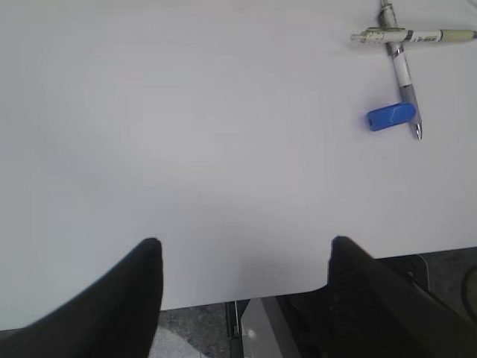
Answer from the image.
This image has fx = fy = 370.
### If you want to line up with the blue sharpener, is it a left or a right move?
right

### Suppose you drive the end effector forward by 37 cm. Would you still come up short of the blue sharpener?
no

